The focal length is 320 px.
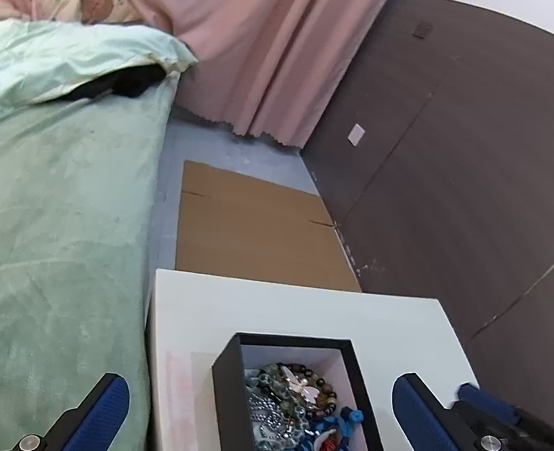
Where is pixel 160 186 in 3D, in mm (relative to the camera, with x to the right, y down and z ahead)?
(-421, -154, 1096)

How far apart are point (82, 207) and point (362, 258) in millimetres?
1044

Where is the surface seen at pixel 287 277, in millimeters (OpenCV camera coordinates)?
(34, 169, 1011)

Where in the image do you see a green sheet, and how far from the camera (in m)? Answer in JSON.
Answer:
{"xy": [1, 261], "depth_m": 0.202}

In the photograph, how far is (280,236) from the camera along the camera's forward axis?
1165mm

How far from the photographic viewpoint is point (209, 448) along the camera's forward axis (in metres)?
0.176

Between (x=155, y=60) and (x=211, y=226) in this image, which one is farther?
(x=211, y=226)

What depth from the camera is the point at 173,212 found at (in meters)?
1.017

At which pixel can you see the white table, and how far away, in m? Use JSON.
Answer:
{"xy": [308, 309], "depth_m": 0.328}

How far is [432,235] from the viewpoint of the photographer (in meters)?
0.903

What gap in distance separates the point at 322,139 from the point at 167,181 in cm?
88.5

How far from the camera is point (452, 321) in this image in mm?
755

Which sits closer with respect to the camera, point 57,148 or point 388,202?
point 57,148

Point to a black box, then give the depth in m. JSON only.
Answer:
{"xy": [224, 419], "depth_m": 0.184}

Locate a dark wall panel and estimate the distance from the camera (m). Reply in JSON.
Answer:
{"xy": [486, 158], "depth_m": 0.761}

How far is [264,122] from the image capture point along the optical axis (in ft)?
5.308

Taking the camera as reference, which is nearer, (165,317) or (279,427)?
(279,427)

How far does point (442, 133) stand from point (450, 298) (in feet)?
1.774

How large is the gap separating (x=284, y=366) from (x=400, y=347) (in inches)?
7.36

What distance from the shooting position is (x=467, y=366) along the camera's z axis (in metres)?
0.377

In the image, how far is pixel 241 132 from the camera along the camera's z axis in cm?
160.1
